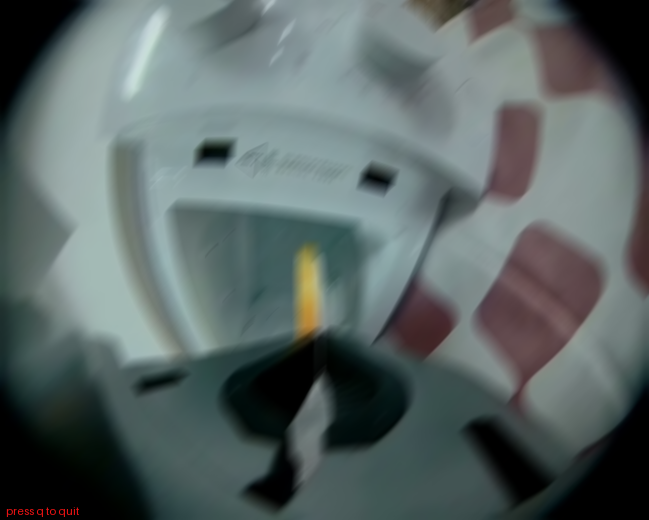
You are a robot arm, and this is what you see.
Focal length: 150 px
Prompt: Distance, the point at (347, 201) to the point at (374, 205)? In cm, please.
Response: They're about 1.9 centimeters apart.

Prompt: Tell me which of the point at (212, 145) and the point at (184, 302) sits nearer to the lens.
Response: The point at (212, 145) is closer to the camera.

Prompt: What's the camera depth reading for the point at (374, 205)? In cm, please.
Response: 9.6 centimeters.

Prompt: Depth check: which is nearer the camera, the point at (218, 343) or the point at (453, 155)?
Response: Looks like the point at (453, 155).

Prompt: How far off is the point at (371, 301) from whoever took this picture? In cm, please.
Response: Roughly 15.4 centimeters.

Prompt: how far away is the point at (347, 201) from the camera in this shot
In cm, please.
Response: Roughly 9.3 centimeters from the viewpoint.

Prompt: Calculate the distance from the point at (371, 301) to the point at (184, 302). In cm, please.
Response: That's roughly 18.5 centimeters.

